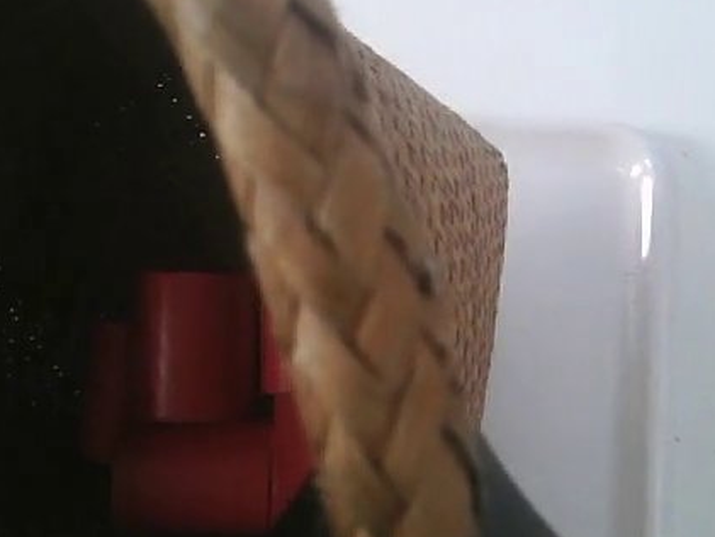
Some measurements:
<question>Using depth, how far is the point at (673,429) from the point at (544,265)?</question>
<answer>86 millimetres</answer>
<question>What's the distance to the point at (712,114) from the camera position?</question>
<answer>379 millimetres</answer>
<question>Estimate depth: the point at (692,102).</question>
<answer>382 millimetres</answer>
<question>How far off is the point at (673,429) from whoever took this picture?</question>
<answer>337 millimetres</answer>
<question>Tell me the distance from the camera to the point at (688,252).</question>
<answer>360 millimetres</answer>
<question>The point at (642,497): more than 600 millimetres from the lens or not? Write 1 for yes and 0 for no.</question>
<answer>0</answer>
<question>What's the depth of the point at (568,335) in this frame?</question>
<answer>354 millimetres</answer>
